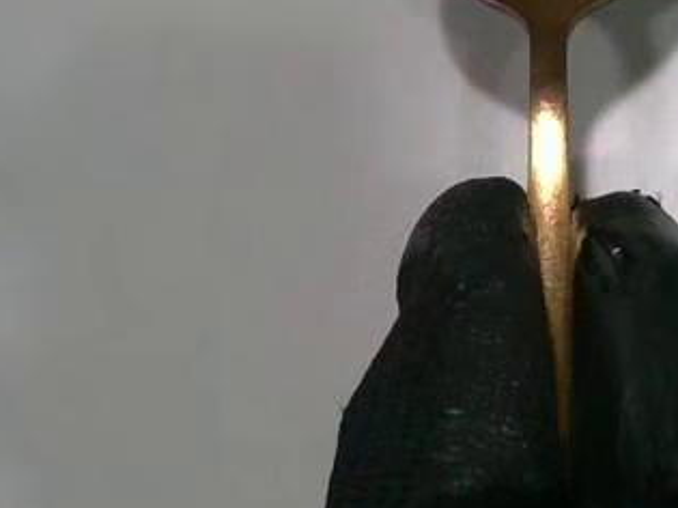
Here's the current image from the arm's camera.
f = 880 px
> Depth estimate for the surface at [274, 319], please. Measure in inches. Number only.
6
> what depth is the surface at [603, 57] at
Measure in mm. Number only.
124
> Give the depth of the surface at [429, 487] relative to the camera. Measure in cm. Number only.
6
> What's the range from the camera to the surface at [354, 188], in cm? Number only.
14
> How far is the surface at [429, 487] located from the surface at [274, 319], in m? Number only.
0.08
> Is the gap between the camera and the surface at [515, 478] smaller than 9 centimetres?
Yes
